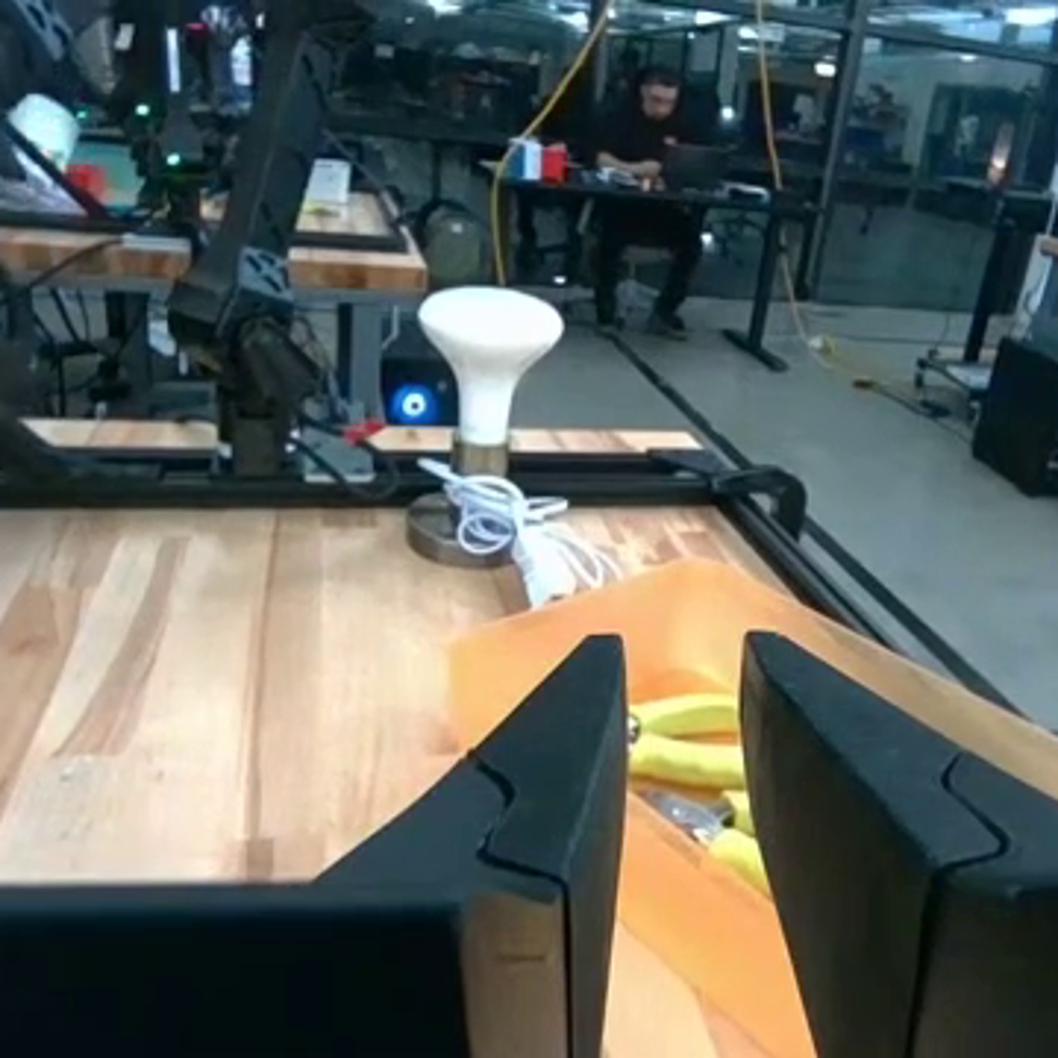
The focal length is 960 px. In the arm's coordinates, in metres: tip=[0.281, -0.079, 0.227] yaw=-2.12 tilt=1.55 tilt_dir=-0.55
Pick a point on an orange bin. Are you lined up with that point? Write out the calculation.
Orange bin: at (683, 612)
Spot straight below the gripper: below the image
Gap right in the image: about 0.046 m
Gap up in the image: about 0.395 m
Image right, in the arm's axes = (cos(yaw), sin(yaw)) = (cos(-2.12), sin(-2.12)) = (-0.522, -0.853)
Image up, in the arm's axes = (-sin(yaw), cos(yaw)) = (0.853, -0.522)
Move = gap right * image right + gap up * image up = 0.046 * (-0.522, -0.853) + 0.395 * (0.853, -0.522) = (0.313, -0.245) m
Goal = tip + move = (0.281, -0.079) + (0.313, -0.245) = (0.594, -0.324) m
Distance to move = sqrt(0.313^2 + (-0.245)^2) = 0.397 m
Lined up (within 0.02 m)? 0.397 >= 0.02, so no
